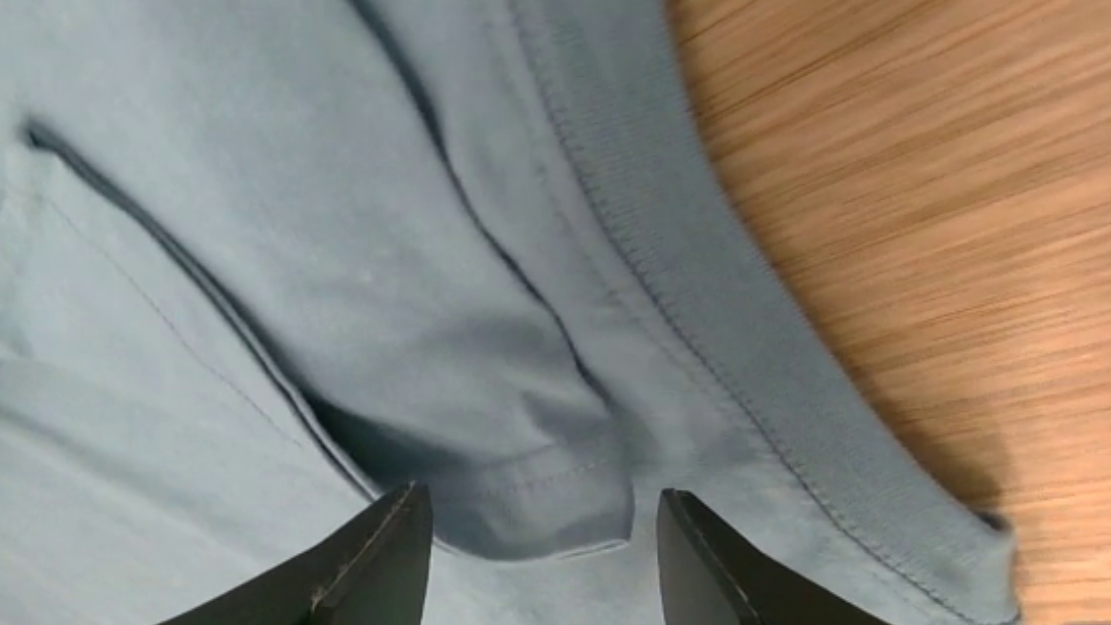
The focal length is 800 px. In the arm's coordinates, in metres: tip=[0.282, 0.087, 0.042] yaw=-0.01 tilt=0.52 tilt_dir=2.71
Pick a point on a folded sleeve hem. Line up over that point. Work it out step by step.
Folded sleeve hem: at (542, 499)
Spot straight below the gripper: (589, 435)
Gap right in the picture ≈ -0.008 m
Gap up in the picture ≈ -0.017 m
Picture right, in the arm's axes = (cos(yaw), sin(yaw)) = (cos(-0.01), sin(-0.01)) = (1.000, -0.010)
Picture up, in the arm's axes = (-sin(yaw), cos(yaw)) = (0.010, 1.000)
Move = gap right * picture right + gap up * picture up = -0.008 * (1.000, -0.010) + (-0.017) * (0.010, 1.000) = (-0.008, -0.017) m
Goal = tip + move = (0.282, 0.087) + (-0.008, -0.017) = (0.274, 0.070) m
Length of the move = sqrt((-0.008)^2 + (-0.017)^2) = 0.019 m
Lined up to begin with (within 0.02 m)? 0.019 < 0.02, so yes
